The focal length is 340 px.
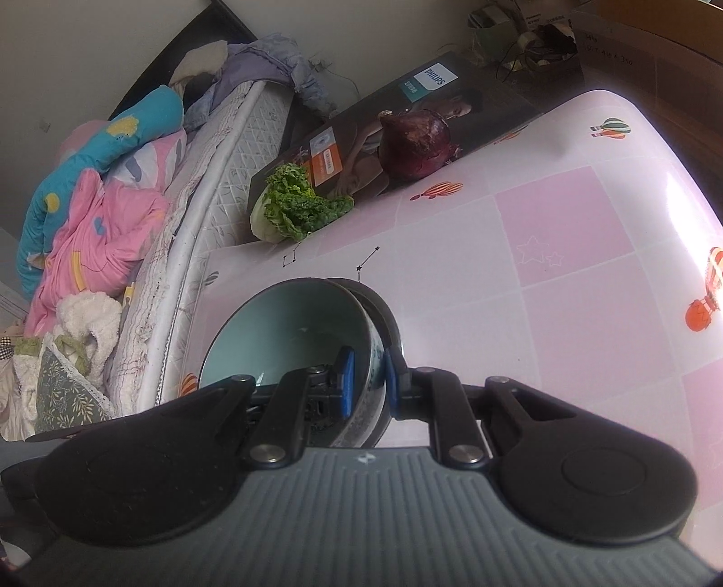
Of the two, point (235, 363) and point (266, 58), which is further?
point (266, 58)

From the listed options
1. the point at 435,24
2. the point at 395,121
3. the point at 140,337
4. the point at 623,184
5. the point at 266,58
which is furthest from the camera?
the point at 435,24

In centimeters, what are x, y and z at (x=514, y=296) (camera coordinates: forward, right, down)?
(24.2, 11.3, 1.6)

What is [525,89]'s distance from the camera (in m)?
1.013

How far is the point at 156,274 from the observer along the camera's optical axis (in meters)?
0.569

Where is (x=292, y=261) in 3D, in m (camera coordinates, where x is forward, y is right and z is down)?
(0.408, -0.090, -0.018)

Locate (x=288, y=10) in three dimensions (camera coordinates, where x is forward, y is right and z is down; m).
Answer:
(1.153, -0.348, -1.203)

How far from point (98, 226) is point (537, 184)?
0.882 m

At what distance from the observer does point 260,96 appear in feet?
3.611

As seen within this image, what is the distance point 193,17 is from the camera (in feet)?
3.556

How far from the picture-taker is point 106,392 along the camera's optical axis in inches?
18.33

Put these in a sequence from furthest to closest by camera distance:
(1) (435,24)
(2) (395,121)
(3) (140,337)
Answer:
(1) (435,24), (3) (140,337), (2) (395,121)

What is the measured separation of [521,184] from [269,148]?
986 millimetres

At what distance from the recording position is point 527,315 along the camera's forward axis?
229 millimetres

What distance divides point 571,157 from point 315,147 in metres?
0.511

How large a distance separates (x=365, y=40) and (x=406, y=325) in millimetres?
1534

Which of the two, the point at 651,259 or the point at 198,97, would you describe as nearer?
the point at 651,259

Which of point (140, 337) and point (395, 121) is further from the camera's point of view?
point (140, 337)

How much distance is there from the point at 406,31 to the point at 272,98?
70.8cm

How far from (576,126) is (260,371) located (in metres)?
0.374

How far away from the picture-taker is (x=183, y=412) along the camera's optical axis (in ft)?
0.226

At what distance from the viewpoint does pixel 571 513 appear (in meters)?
0.035

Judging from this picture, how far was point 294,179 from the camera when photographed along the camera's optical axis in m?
0.476
